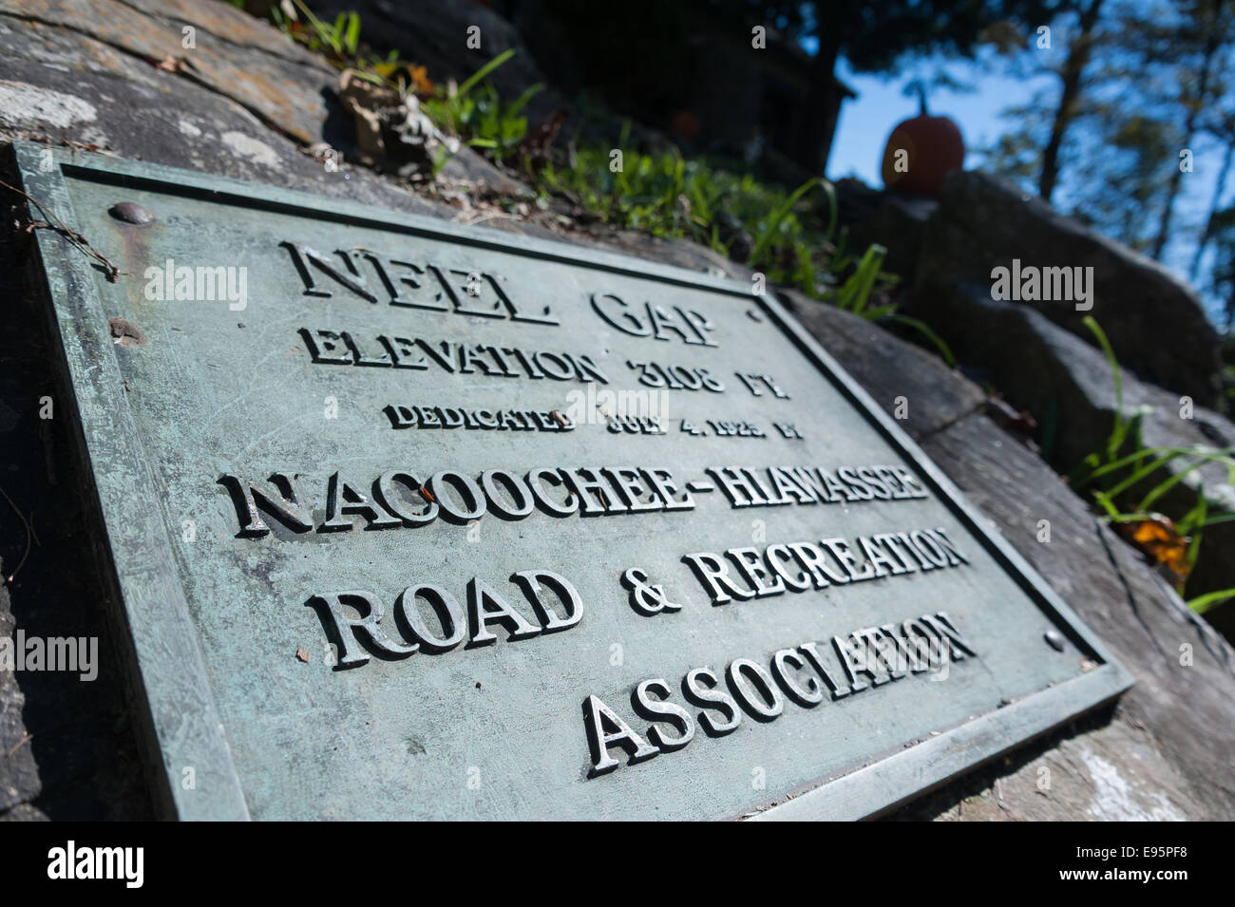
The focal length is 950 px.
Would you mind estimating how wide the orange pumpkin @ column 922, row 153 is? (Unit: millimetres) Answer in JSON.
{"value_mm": 240}
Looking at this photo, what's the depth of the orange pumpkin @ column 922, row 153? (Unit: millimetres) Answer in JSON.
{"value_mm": 2627}
